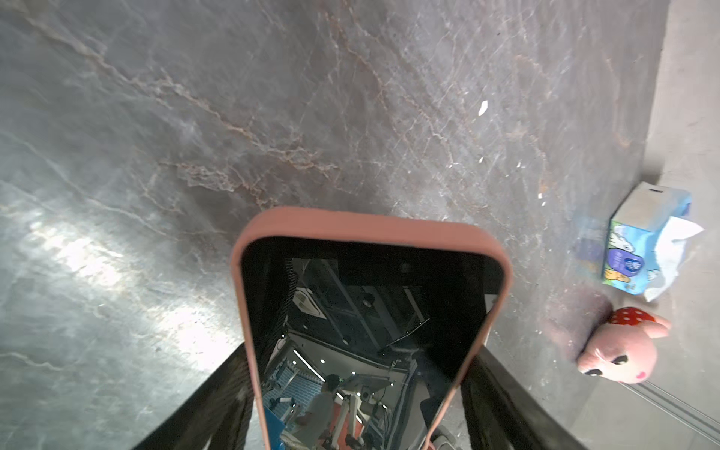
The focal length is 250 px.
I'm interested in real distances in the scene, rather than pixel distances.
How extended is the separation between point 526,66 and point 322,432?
9.80 inches

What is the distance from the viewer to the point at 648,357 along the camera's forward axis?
17.82 inches

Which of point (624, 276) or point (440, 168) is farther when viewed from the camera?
point (624, 276)

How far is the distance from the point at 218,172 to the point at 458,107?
14.4cm

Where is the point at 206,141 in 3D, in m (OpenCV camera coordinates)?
(-0.059, -0.026, 0.097)

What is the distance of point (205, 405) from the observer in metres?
0.06

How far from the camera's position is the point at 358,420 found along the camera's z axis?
0.357 feet

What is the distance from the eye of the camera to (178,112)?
0.09 metres

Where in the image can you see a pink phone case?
(351, 224)

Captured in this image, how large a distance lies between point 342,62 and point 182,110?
69mm

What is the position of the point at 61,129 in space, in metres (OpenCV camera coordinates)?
(-0.092, -0.024, 0.077)

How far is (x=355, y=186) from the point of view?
0.453 ft

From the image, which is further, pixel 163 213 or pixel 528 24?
pixel 528 24

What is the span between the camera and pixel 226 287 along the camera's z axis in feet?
0.37

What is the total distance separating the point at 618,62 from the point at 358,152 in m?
0.32

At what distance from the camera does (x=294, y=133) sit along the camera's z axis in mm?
114

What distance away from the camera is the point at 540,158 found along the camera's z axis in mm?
231

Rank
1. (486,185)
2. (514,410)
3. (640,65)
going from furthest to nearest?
(640,65) > (486,185) > (514,410)
